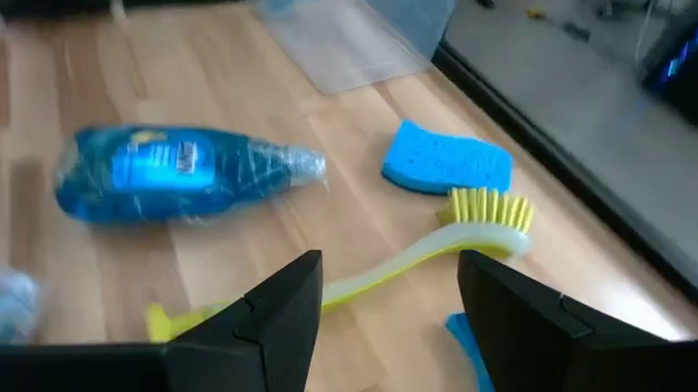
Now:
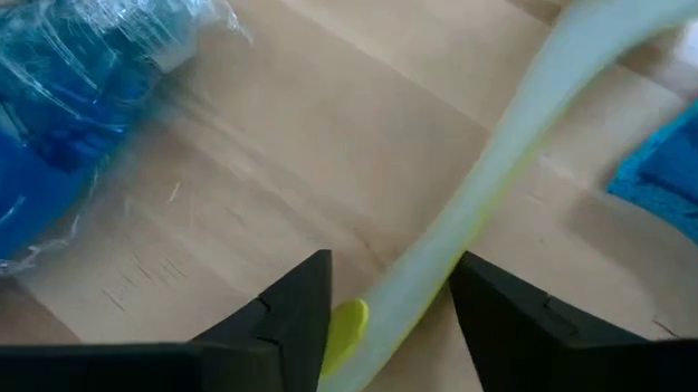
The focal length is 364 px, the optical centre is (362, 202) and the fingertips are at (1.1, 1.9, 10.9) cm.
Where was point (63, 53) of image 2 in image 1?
[268, 161]
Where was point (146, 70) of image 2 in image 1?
[286, 181]
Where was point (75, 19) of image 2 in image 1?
[278, 155]
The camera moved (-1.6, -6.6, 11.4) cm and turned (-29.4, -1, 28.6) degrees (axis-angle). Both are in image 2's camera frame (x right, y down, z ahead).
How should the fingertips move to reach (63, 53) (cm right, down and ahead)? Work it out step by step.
In image 1: (268, 161)
Lens distortion: small
Corrected for the turn = (268, 161) rotated by (29.4, 1, -28.6) degrees = (198, 14)
Disparity in x = 198 - 63 = 135 px
Pixels from centre = 198 - 362 = -164 px
Depth = (focal length * move right - pixels from centre * move ahead) / disparity = (364 * (-1.6) - (-164) * 11.4) / 135 = (-582.4 - (-1869.6)) / 135 = 1287.2 / 135 = 9.5 cm
Right of the camera ≈ -7.9 cm
Down from the camera ≈ -4.0 cm
From the fingertips = (right, down, depth) - fingertips = (-7.9, -4.0, 9.5) - (1.1, 1.9, 10.9) = (-9.0, -5.9, -1.4) cm
Between the fingers? no
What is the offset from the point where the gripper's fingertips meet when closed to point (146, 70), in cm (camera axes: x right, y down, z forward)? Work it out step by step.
In image 1: (286, 181)
Lens distortion: small
Corrected for the turn = (286, 181) rotated by (29.4, 1, -28.6) degrees = (230, 26)
Disparity in x = 230 - 146 = 84 px
Pixels from centre = 230 - 362 = -132 px
Depth = (focal length * move right - pixels from centre * move ahead) / disparity = (364 * (-1.6) - (-132) * 11.4) / 84 = (-582.4 - (-1504.8)) / 84 = 922.4 / 84 = 11.0 cm
Right of the camera = (x - centre x) * depth / focal length = (146 - 362) * 11.0 / 364 = -6.5 cm
Down from the camera = (y - centre y) * depth / focal length = (70 - 202) * 11.0 / 364 = -4.0 cm
From the fingertips = (right, down, depth) - fingertips = (-6.5, -4.0, 11.0) - (1.1, 1.9, 10.9) = (-7.6, -5.9, 0.1) cm
Between the fingers? no
